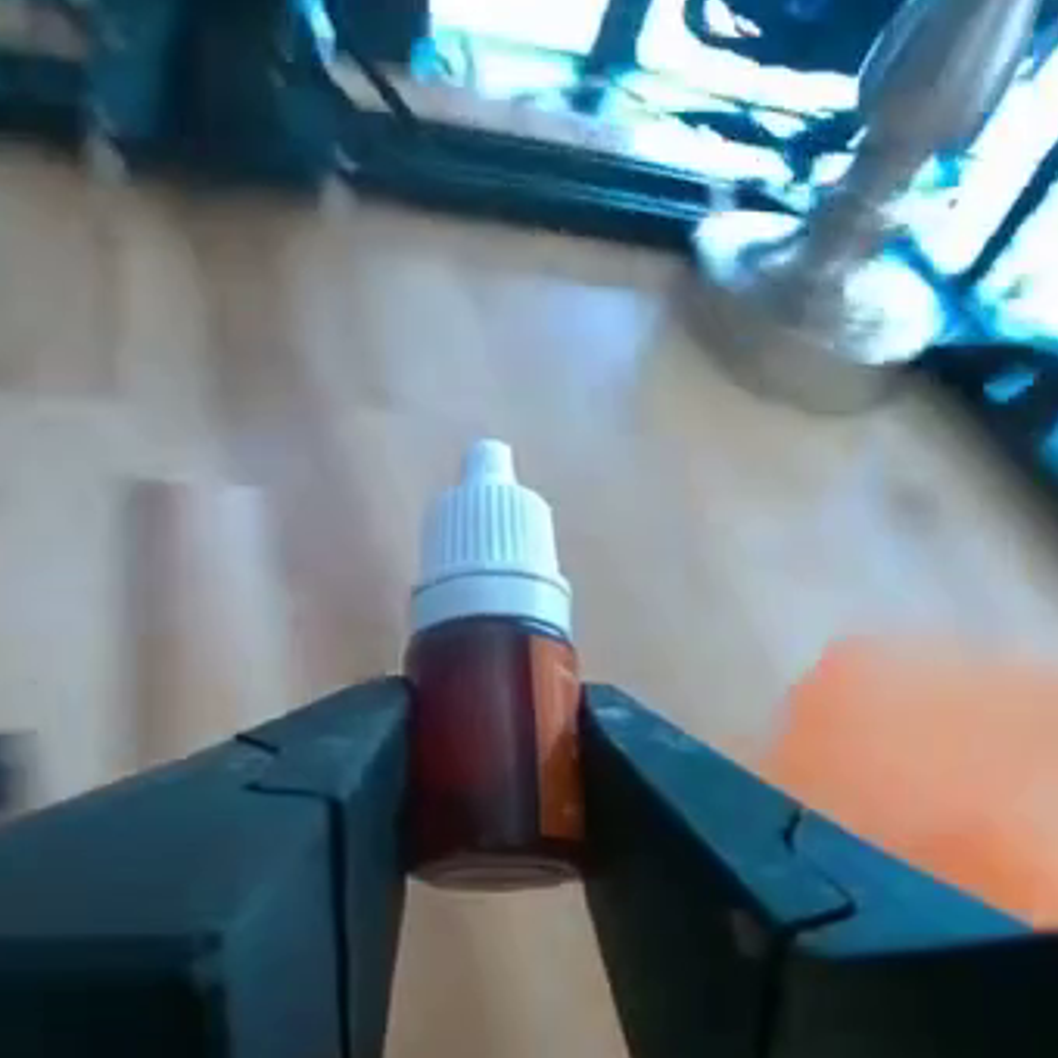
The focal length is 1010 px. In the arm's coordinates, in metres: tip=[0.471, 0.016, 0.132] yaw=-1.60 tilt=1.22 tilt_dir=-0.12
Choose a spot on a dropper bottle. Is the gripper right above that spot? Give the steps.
Dropper bottle: at (493, 661)
Spot straight below the gripper: (502, 726)
Offset right in the image ≈ -0.005 m
Offset up in the image ≈ -0.002 m
Image right, in the arm's axes = (cos(yaw), sin(yaw)) = (cos(-1.60), sin(-1.60)) = (-0.029, -1.000)
Image up, in the arm's axes = (-sin(yaw), cos(yaw)) = (1.000, -0.029)
Move = offset right × image right + offset up × image up = -0.005 × (-0.029, -1.000) + (-0.002) × (1.000, -0.029) = (-0.002, 0.005) m
Target = tip + move = (0.471, 0.016) + (-0.002, 0.005) = (0.469, 0.021) m
Length of the move = √((-0.002)² + 0.005²) = 0.005 m
Lined up (within 0.02 m)? 0.005 < 0.02, so yes
